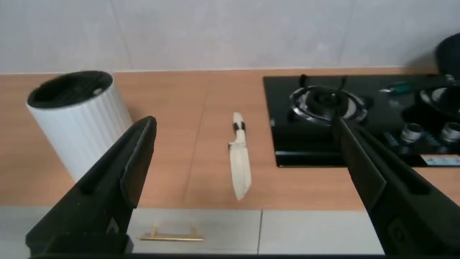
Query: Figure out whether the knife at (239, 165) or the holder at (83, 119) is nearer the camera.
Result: It looks like the holder is nearer.
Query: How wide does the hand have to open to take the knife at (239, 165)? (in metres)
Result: Something like 0.042 m.
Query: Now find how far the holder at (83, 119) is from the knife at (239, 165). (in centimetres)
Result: Around 30.8 cm.
